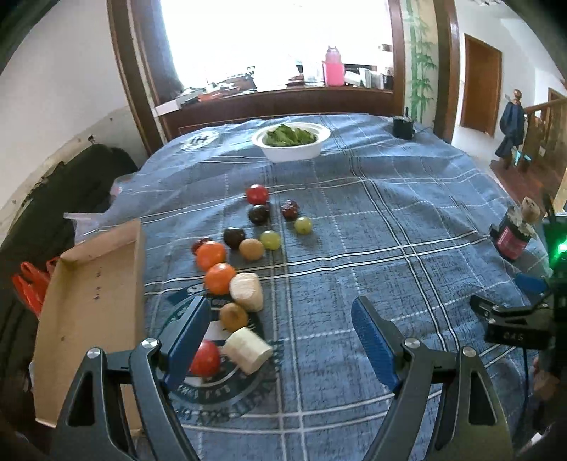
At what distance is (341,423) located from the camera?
0.122 m

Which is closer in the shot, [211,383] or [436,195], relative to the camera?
[211,383]

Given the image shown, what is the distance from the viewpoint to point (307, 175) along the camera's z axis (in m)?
0.366

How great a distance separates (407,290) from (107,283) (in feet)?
1.275

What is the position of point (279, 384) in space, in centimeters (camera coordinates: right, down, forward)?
(-0.1, 12.0, 15.4)

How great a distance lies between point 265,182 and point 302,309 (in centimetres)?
23.7

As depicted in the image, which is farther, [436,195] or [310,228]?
[436,195]

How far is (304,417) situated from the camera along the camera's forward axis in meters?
0.131

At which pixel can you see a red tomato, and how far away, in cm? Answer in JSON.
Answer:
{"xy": [205, 359], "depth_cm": 15.2}

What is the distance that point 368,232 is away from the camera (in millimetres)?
261

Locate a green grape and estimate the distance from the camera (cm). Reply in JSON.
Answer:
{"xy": [271, 239], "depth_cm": 25.2}

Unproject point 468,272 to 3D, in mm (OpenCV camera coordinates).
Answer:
(227, 40, 191)

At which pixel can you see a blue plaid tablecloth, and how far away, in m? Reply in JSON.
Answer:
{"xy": [354, 227], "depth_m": 0.270}

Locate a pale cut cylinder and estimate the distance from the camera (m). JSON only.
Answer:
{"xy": [248, 349], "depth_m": 0.155}

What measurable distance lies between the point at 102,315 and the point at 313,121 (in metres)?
0.665

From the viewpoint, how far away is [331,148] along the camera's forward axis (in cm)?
44.1

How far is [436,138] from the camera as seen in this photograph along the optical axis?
0.434 metres

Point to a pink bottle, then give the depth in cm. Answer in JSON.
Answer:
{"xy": [334, 70], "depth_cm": 63.8}

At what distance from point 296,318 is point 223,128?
2.076 ft

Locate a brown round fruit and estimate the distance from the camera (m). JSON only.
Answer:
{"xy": [233, 316], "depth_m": 0.184}

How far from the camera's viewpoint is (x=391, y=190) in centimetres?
30.3

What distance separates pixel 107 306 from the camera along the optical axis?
214 mm

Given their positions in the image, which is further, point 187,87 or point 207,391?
point 187,87
